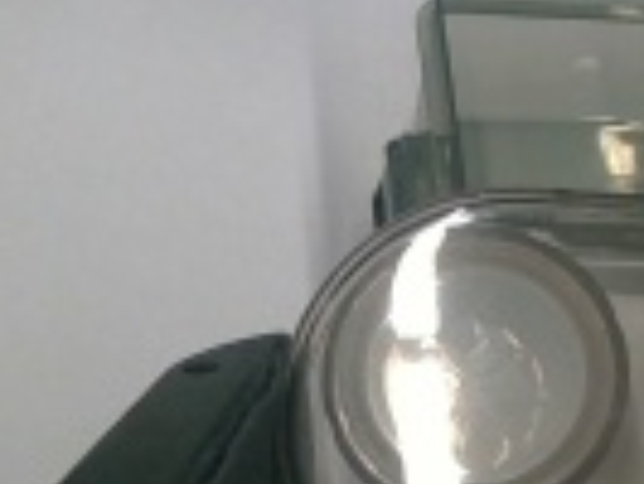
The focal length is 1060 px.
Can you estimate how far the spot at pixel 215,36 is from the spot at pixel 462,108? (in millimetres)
55 mm
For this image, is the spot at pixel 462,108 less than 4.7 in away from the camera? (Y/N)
N
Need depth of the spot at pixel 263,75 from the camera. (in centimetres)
23.6 cm
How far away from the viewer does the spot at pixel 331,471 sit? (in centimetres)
8.5 cm
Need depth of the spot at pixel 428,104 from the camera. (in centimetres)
19.2 cm
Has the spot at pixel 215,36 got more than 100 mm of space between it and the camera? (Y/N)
Y
